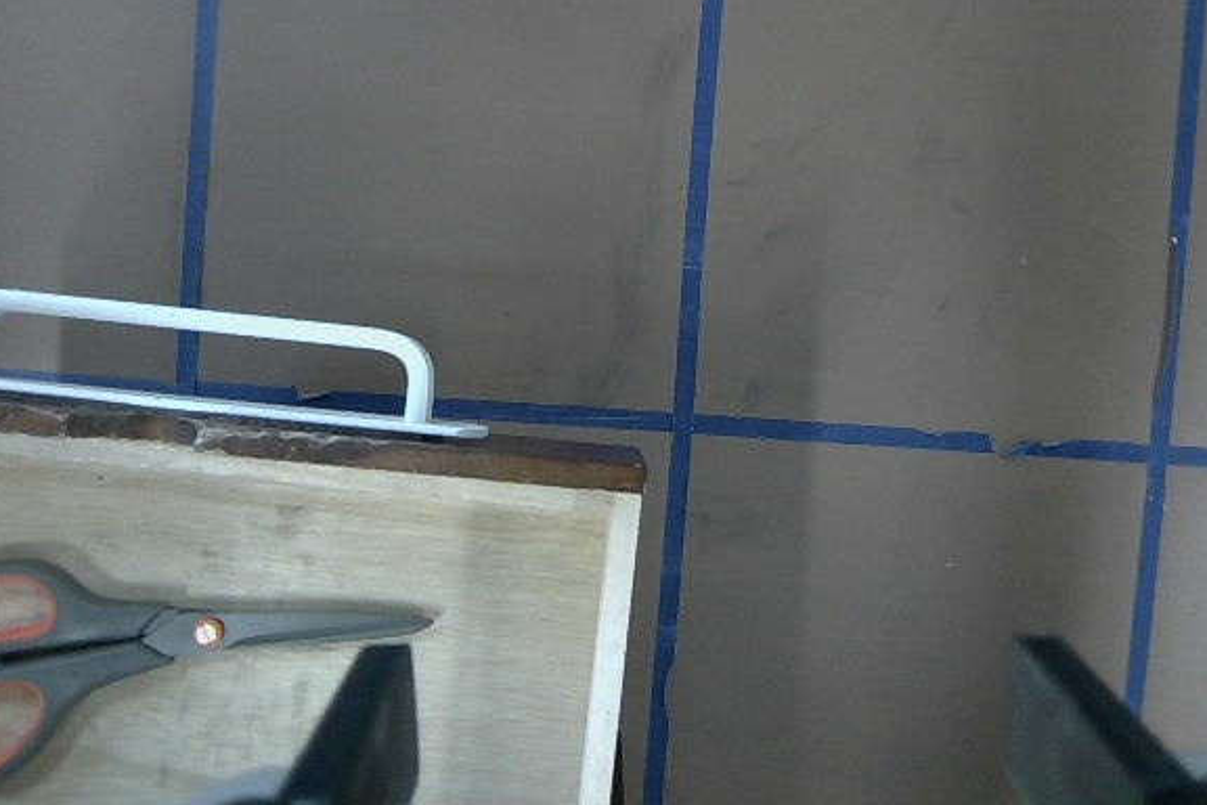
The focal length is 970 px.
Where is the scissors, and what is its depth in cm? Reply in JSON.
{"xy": [47, 642], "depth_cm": 35.0}
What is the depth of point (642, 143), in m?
0.48
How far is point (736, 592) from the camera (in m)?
0.48
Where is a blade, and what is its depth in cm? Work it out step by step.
Location: (181, 632)
Endpoints: (147, 633), (409, 633)
Size in pixels = 409 − 147 = 262 px
Real size ≈ 9.5 cm
Depth = focal length × real size / size in pixels = 970 × 9.5 / 262 = 35.2 cm
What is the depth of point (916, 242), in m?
0.48
